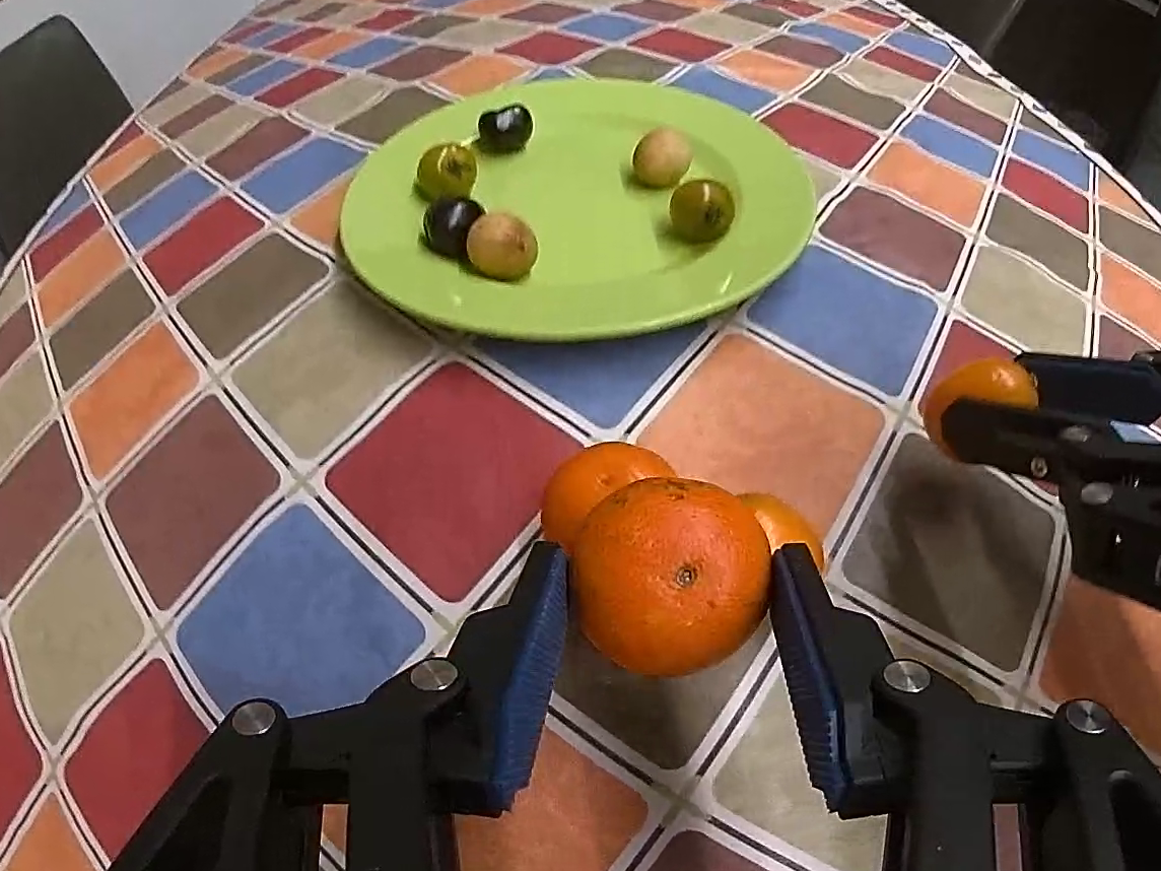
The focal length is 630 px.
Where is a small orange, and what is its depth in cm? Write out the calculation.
Pixel: (673, 560)
Endpoints: (572, 577), (769, 577)
Size in the image = 769 - 572 = 197 px
Actual size ~ 3.7 cm
Distance = focal length * actual size / size in the image = 630 * 3.7 / 197 = 11.8 cm
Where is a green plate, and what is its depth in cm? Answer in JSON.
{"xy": [611, 271], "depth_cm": 25.0}
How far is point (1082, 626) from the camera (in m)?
0.167
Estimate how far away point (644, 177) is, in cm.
28.4
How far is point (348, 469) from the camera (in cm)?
18.7
